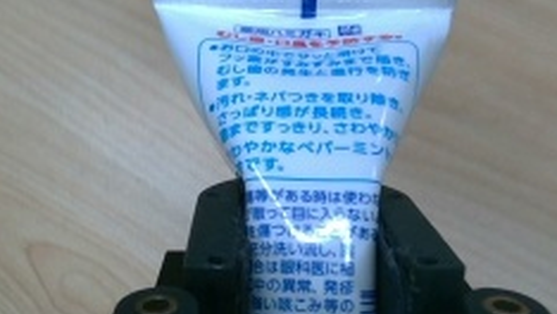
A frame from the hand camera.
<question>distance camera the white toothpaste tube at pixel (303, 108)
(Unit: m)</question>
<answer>It's roughly 0.093 meters from the lens.</answer>
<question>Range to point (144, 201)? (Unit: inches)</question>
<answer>About 7.8 inches from the camera.</answer>
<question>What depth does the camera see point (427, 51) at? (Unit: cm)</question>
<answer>Looks like 9.8 centimeters.</answer>
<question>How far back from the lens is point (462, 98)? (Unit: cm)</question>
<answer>Looks like 20.8 centimeters.</answer>
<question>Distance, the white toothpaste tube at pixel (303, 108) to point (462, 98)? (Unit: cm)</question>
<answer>It comes to 13.4 centimeters.</answer>
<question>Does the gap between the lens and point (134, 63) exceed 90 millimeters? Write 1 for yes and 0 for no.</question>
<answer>1</answer>
